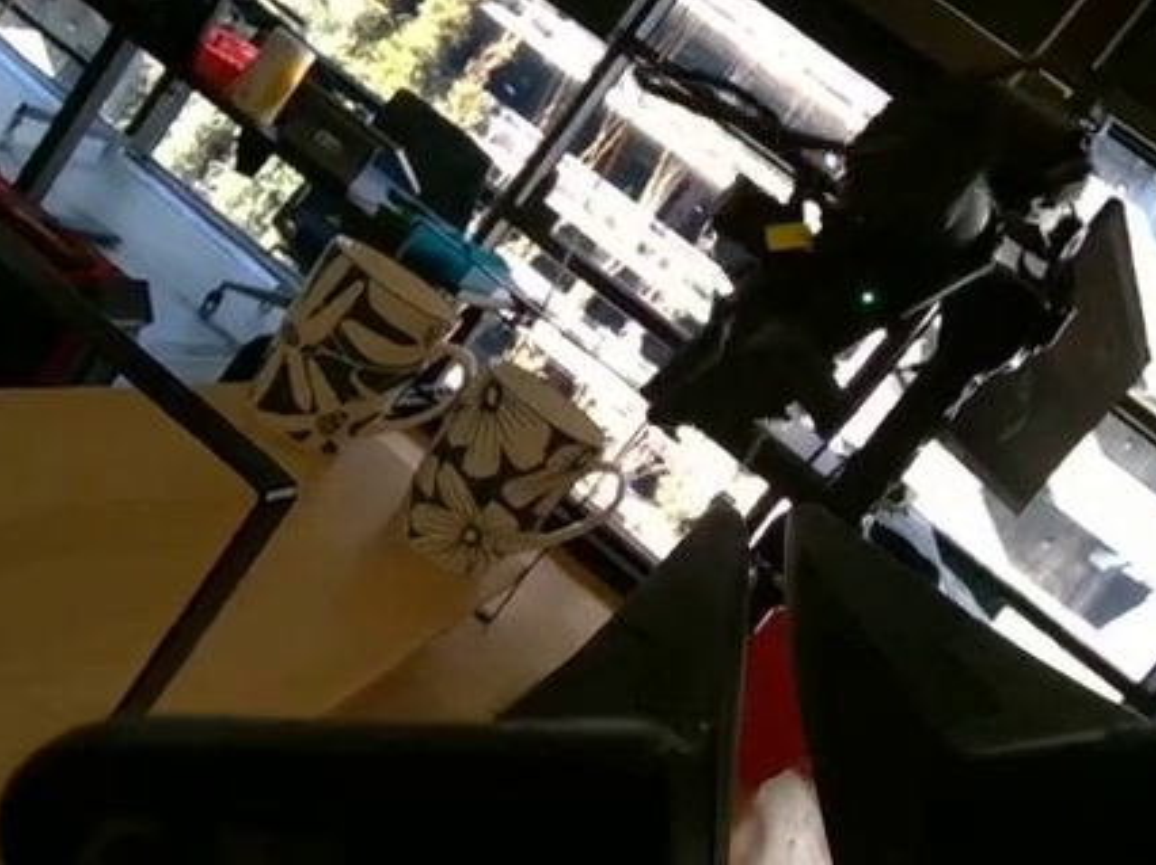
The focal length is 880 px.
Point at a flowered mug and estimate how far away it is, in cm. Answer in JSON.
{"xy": [359, 345], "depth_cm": 47.9}
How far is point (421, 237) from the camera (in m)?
2.05
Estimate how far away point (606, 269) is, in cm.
339.3
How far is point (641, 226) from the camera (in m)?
3.36
